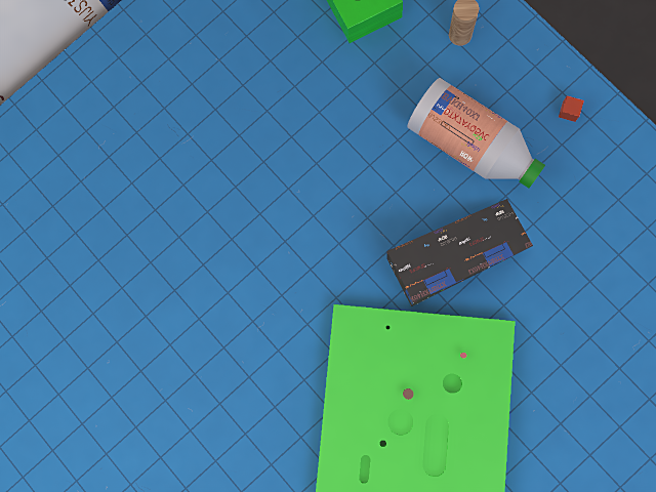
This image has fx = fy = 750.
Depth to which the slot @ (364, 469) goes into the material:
0.006 metres
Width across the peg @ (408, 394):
0.011 metres
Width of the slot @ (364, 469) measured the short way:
0.010 metres
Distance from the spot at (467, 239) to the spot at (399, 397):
0.182 metres
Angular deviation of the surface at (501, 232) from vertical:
69°
